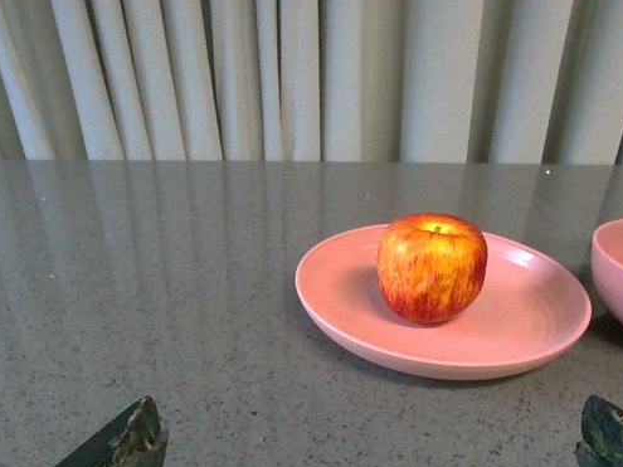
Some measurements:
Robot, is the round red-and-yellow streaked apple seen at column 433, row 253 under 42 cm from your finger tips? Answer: Yes
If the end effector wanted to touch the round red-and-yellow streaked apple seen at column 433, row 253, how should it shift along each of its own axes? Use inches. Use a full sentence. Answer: The TCP reaches the round red-and-yellow streaked apple seen at column 433, row 253 after a tool-frame translation of 2.3 in to the right, 2.2 in down and 7.5 in forward.
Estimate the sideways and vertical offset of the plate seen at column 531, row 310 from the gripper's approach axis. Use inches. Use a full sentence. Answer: The sideways and vertical offset from the gripper's axis to the plate seen at column 531, row 310 is 5.5 in to the right and 4.3 in down.
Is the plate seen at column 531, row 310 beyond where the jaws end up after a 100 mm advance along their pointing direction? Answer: Yes
